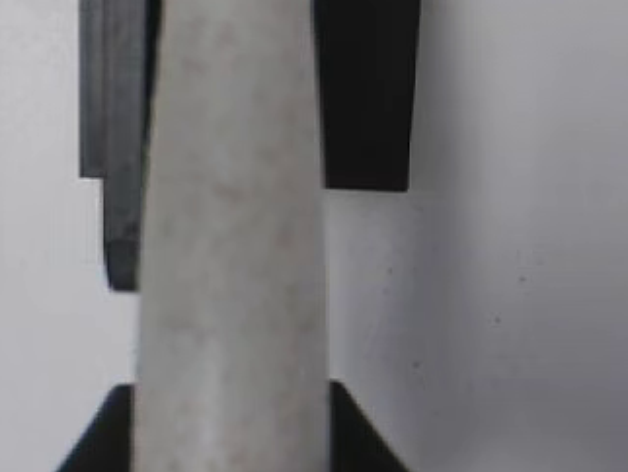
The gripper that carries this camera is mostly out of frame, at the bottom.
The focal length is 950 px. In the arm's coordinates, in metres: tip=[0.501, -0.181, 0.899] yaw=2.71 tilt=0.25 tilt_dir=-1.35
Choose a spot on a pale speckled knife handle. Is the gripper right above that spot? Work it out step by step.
Pale speckled knife handle: at (233, 219)
Going straight down, the gripper lands at: (230, 460)
Gap right in the picture ≈ 0.005 m
Gap up in the picture ≈ 0.037 m
Picture right, in the arm's axes = (cos(yaw), sin(yaw)) = (cos(2.71), sin(2.71)) = (-0.908, 0.418)
Picture up, in the arm's axes = (-sin(yaw), cos(yaw)) = (-0.418, -0.908)
Move = gap right * picture right + gap up * picture up = 0.005 * (-0.908, 0.418) + 0.037 * (-0.418, -0.908) = (-0.020, -0.032) m
Goal = tip + move = (0.501, -0.181) + (-0.020, -0.032) = (0.481, -0.213) m
Distance to move = sqrt((-0.020)^2 + (-0.032)^2) = 0.038 m
Lined up (within 0.02 m)? 0.038 >= 0.02, so no
